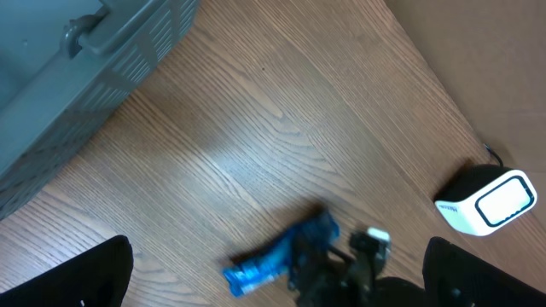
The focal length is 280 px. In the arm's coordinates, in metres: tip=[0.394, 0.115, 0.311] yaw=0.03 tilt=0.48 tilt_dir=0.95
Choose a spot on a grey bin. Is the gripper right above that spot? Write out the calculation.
Grey bin: at (69, 80)
Going straight down, the gripper lands at: (207, 159)
Gap right in the picture ≈ -0.094 m
Gap up in the picture ≈ 0.070 m
Picture right, in the arm's axes = (cos(yaw), sin(yaw)) = (cos(0.03), sin(0.03)) = (1.000, 0.030)
Picture up, in the arm's axes = (-sin(yaw), cos(yaw)) = (-0.030, 1.000)
Move = gap right · picture right + gap up · picture up = -0.094 · (1.000, 0.030) + 0.070 · (-0.030, 1.000) = (-0.096, 0.067) m
New position = tip + move = (0.394, 0.115) + (-0.096, 0.067) = (0.298, 0.182) m
Distance to move = √((-0.096)² + 0.067²) = 0.117 m
Lined up (within 0.02 m)? 0.117 ≥ 0.02, so no
